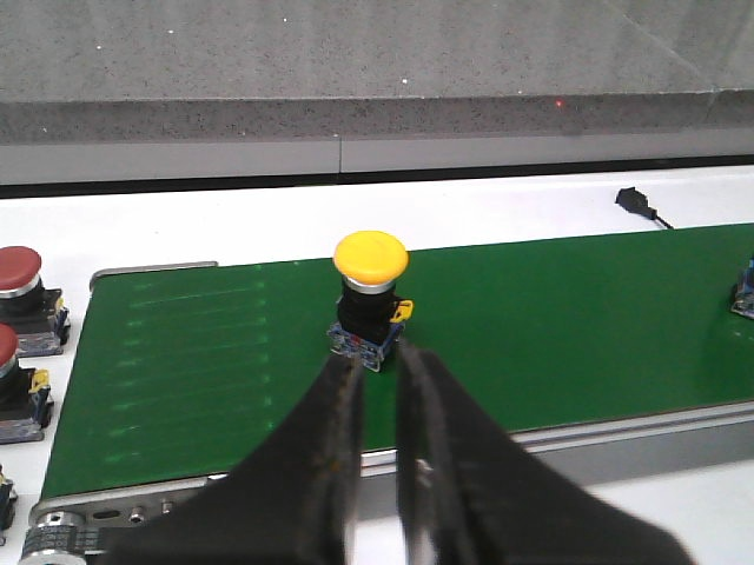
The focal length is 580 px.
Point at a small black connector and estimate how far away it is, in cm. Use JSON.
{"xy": [629, 199], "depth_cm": 57.3}
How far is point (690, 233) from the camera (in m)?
0.435
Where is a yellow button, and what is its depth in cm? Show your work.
Pixel: (370, 258)
Endpoints: (333, 257), (408, 257)
Span in the image = 408 - 333 = 75 px
Real span ≈ 3.7 cm
Distance from the camera = focal length · real span / span in the image = 580 · 3.7 / 75 = 28.6 cm
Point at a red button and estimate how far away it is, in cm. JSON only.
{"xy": [19, 261], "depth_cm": 36.9}
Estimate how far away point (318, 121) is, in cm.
53.0
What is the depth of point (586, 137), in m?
0.606
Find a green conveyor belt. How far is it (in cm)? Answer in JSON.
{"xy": [571, 330], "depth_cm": 36.1}
